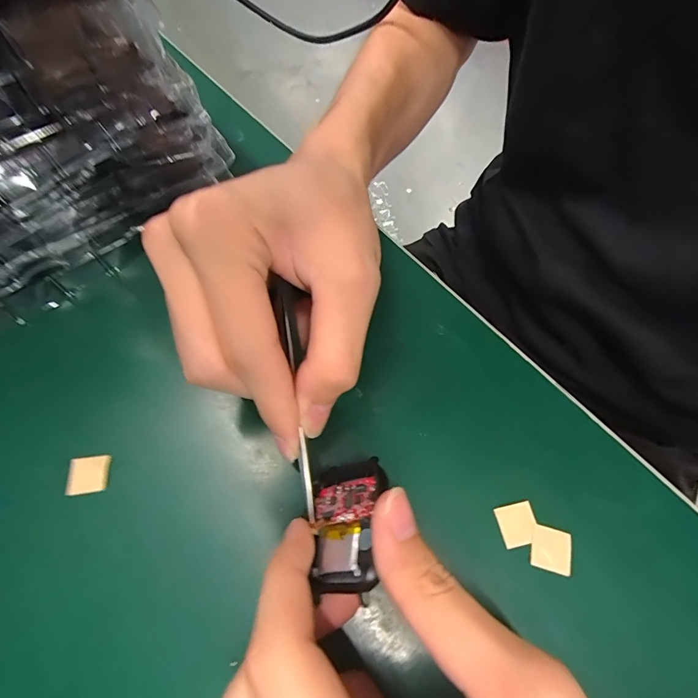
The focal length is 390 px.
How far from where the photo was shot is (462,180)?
1.865 ft

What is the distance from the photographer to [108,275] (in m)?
0.216

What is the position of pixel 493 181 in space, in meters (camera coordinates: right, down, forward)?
(0.149, -0.172, 0.396)

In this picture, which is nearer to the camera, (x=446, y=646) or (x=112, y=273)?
(x=446, y=646)

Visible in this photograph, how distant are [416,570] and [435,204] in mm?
546

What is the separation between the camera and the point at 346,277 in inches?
5.68

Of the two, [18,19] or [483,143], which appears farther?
[483,143]

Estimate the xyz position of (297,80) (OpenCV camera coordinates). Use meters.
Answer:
(-0.197, -1.033, 1.485)

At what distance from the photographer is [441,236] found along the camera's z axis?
45.9 cm

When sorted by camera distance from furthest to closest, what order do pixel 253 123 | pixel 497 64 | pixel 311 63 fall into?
1. pixel 311 63
2. pixel 497 64
3. pixel 253 123

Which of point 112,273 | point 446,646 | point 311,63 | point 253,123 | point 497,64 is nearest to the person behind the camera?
point 446,646

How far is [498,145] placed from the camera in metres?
0.555

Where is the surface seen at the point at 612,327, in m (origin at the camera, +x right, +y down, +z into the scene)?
(0.222, -0.018, 0.325)

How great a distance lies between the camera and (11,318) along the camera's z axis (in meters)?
0.198

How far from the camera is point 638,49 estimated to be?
221 mm

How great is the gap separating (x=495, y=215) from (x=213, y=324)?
0.340 m

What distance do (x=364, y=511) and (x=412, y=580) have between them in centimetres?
3.0

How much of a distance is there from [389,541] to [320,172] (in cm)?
15.2

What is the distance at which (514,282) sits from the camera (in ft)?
1.233

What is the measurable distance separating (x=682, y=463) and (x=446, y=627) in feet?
1.137

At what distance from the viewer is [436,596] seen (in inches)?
4.49

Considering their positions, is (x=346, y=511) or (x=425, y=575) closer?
(x=425, y=575)
